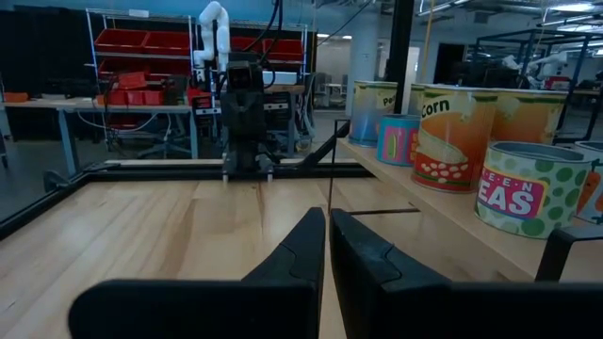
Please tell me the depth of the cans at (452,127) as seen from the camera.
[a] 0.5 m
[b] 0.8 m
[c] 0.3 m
c
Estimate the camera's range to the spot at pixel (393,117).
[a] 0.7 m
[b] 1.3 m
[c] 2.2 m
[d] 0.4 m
d
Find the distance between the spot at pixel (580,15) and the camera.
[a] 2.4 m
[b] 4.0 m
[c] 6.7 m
b
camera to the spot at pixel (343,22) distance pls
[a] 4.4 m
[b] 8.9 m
a
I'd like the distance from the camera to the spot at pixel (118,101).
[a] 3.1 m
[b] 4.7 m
a
